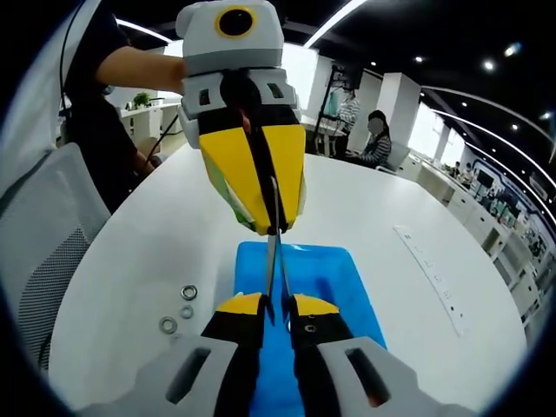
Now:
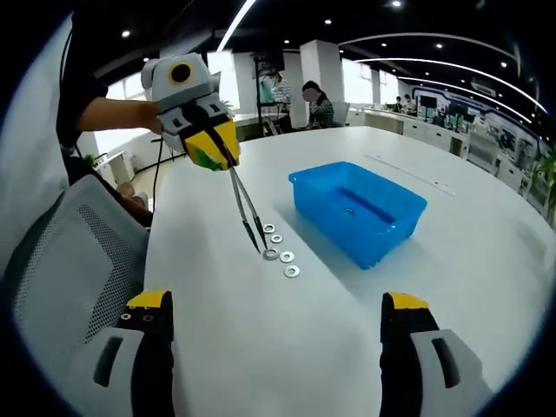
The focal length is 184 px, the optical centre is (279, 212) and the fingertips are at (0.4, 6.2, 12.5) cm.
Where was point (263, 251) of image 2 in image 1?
[164, 316]
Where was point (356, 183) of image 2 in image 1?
[340, 284]
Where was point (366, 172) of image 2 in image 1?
[355, 275]
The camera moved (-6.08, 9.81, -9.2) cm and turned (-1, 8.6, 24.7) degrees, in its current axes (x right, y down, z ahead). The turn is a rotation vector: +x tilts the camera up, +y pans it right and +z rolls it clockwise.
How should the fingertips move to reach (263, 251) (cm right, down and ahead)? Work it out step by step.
In image 1: (164, 316)
Lens distortion: too large to triangulate
Estimated depth ≈ 21.5 cm
Right of the camera ≈ -1.8 cm
Down from the camera ≈ 4.7 cm
From the fingertips = (right, down, depth) - fingertips = (-1.8, 4.7, 21.5) - (0.4, 6.2, 12.5) = (-2.2, -1.5, 9.0) cm
Between the fingers? no
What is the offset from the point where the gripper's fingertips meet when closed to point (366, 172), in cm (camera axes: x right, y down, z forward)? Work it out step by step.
In image 1: (355, 275)
Lens distortion: too large to triangulate
Estimated depth ≈ 26.5 cm
Right of the camera ≈ 13.9 cm
Down from the camera ≈ -6.4 cm
From the fingertips = (right, down, depth) - fingertips = (13.9, -6.4, 26.5) - (0.4, 6.2, 12.5) = (13.5, -12.6, 14.0) cm
Between the fingers? no
